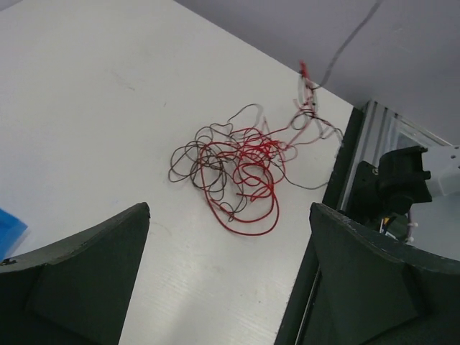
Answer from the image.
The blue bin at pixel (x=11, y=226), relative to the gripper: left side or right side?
Left

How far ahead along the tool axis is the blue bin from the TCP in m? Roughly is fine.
About 0.08 meters

